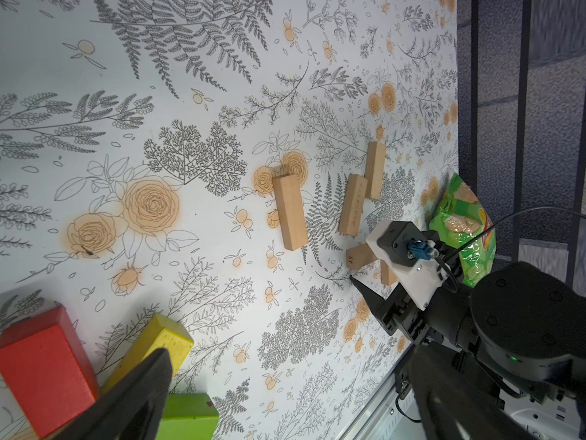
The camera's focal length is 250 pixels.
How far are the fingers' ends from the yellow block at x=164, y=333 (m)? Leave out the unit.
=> 0.124
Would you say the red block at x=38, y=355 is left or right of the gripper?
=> left
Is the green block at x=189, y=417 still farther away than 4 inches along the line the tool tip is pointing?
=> no
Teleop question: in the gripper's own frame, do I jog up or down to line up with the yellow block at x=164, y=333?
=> down
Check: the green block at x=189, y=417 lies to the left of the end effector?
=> yes
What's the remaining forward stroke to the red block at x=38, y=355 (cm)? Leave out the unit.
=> 2.9
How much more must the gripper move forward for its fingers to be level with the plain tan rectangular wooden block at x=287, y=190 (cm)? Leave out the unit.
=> 17.8
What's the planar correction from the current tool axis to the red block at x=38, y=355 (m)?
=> left: 0.140; down: 0.038
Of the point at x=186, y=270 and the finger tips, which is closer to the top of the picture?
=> the point at x=186, y=270
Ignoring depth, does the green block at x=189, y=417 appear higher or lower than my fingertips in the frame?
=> lower
